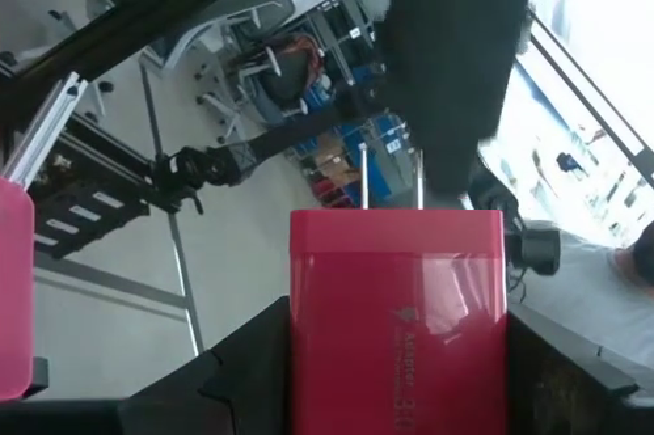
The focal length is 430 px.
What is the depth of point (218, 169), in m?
0.658
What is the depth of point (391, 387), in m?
0.084
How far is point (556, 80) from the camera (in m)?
3.556
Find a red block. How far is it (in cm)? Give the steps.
Position in the image: (399, 333)
Endpoints: (293, 341), (505, 339)
Span in pixels = √((505 - 293)² + (341 - 339)²) = 212 px
True span ≈ 4.4 cm
Distance = focal length · true span / span in pixels = 430 · 4.4 / 212 = 8.9 cm
